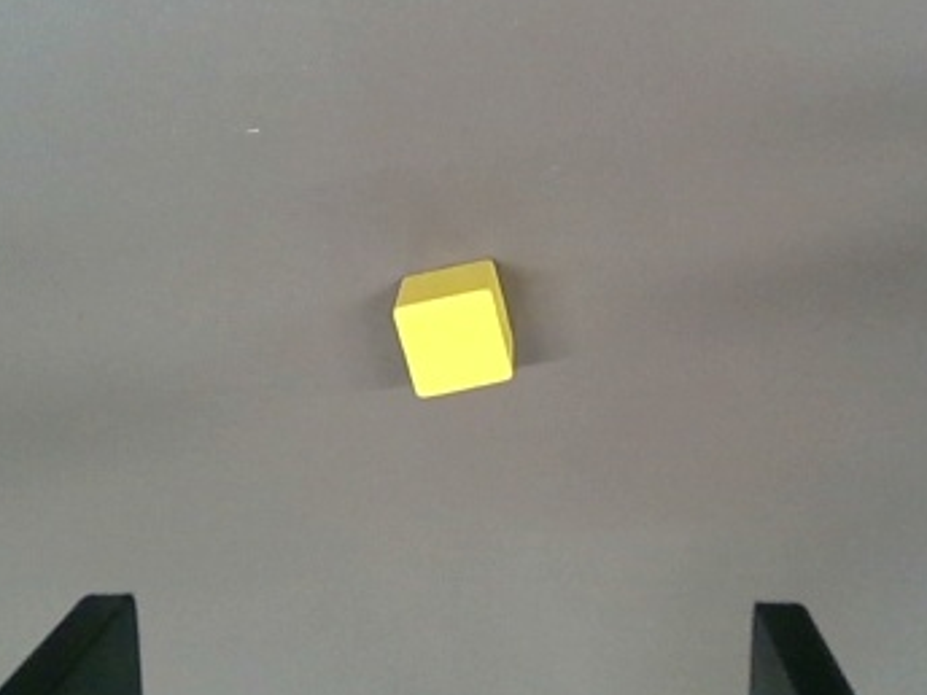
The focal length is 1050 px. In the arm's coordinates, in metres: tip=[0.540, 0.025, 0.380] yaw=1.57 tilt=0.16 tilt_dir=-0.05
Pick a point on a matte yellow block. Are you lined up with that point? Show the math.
Matte yellow block: at (454, 327)
Going straight down, the gripper lands at: (500, 163)
Gap right in the picture ≈ -0.022 m
Gap up in the picture ≈ -0.070 m
Picture right, in the arm's axes = (cos(yaw), sin(yaw)) = (cos(1.57), sin(1.57)) = (0.001, 1.000)
Picture up, in the arm's axes = (-sin(yaw), cos(yaw)) = (-1.000, 0.001)
Move = gap right × picture right + gap up × picture up = -0.022 × (0.001, 1.000) + (-0.070) × (-1.000, 0.001) = (0.070, -0.022) m
Goal = tip + move = (0.540, 0.025) + (0.070, -0.022) = (0.610, 0.003) m
Distance to move = √(0.070² + (-0.022)²) = 0.073 m
Lined up (within 0.02 m)? 0.073 ≥ 0.02, so no
